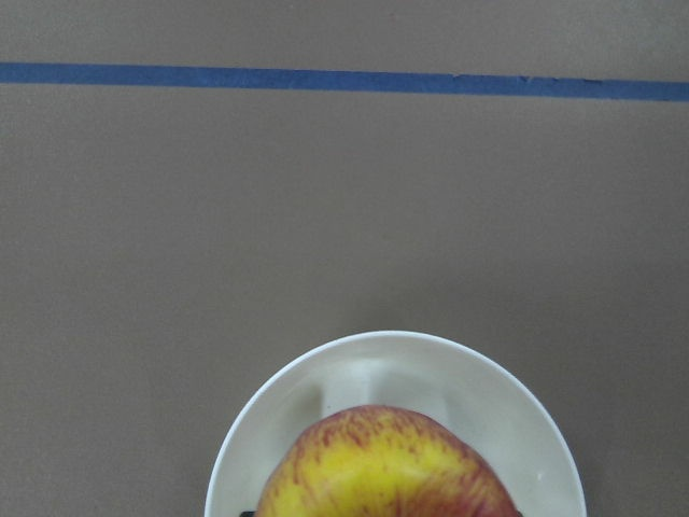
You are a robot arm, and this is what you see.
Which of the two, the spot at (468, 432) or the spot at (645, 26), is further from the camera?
the spot at (645, 26)

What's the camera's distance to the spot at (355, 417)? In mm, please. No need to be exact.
150 millimetres

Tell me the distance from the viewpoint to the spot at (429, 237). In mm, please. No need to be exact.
216 millimetres

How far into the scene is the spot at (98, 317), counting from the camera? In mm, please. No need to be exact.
208 millimetres

